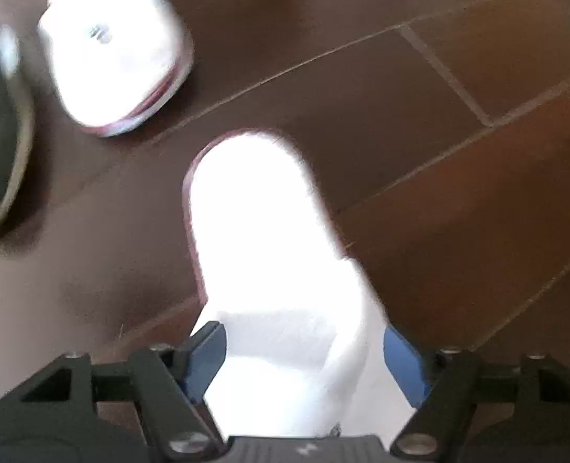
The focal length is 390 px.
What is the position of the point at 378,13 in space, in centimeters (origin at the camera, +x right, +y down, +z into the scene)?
(8.3, -19.9, 31.3)

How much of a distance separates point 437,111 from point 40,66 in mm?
400

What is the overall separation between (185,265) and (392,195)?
0.503 feet

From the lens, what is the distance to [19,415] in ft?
0.184

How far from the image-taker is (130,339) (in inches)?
10.52

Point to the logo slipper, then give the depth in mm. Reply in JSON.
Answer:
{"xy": [113, 51], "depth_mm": 267}

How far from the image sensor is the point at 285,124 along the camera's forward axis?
0.961 feet

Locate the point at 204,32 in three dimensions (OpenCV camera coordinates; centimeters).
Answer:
(-7.7, -18.7, 33.1)

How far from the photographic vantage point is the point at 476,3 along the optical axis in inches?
12.06

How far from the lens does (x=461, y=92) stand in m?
0.280

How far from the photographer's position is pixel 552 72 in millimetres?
277

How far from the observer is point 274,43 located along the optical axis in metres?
0.318

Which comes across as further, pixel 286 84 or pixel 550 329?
pixel 286 84

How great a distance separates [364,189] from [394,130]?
2.14 inches

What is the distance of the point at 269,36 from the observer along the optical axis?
0.322 meters

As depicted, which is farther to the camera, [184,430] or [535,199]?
[535,199]

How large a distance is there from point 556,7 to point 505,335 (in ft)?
1.175
